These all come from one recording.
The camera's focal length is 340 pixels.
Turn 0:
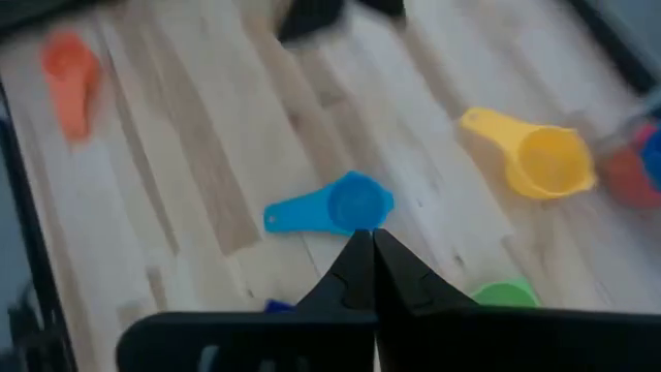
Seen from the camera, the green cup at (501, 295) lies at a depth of 32.8 cm.
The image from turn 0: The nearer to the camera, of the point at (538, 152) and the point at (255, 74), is the point at (538, 152).
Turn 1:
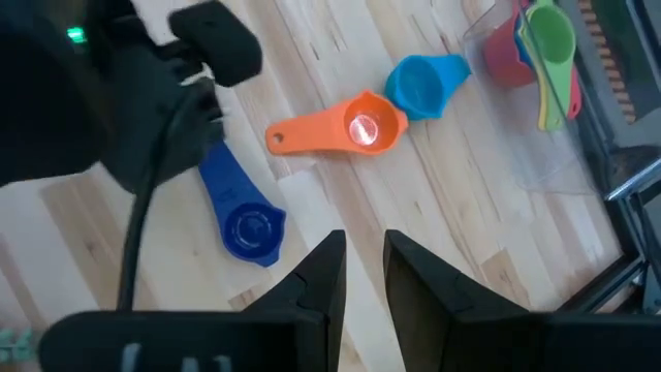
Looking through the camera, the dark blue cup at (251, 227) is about 30.2 cm away.
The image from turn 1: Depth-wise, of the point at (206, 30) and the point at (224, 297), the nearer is the point at (206, 30).
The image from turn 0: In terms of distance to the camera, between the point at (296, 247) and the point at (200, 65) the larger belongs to the point at (200, 65).
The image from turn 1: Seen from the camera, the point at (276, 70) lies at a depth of 33.4 cm.
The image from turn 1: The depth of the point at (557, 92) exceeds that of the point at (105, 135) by 27.6 cm.
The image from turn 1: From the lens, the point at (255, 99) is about 32.5 cm away.
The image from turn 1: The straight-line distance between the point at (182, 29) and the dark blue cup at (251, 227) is 16.6 cm.
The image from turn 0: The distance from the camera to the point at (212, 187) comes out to 39.8 cm.
